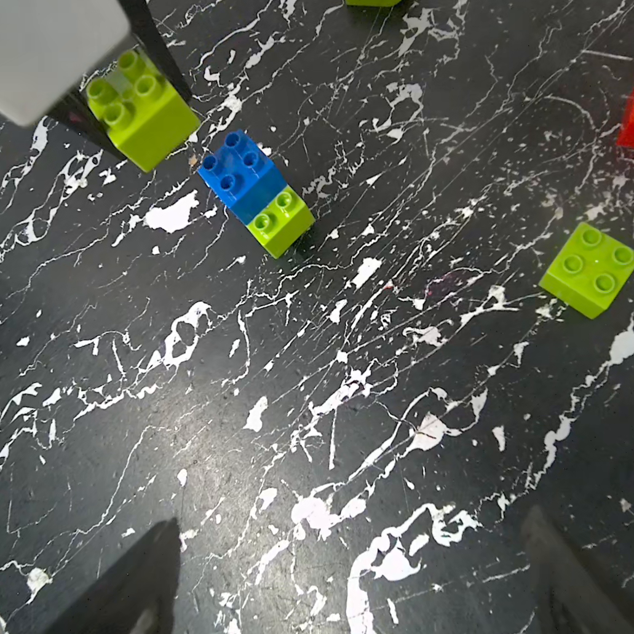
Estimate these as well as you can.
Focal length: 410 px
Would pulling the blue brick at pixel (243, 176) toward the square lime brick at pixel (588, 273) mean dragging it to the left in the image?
No.

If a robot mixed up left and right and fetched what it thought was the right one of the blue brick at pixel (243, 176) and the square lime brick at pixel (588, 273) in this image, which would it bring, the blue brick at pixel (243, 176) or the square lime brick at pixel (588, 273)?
The blue brick.

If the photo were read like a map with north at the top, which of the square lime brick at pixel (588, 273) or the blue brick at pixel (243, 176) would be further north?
The blue brick.

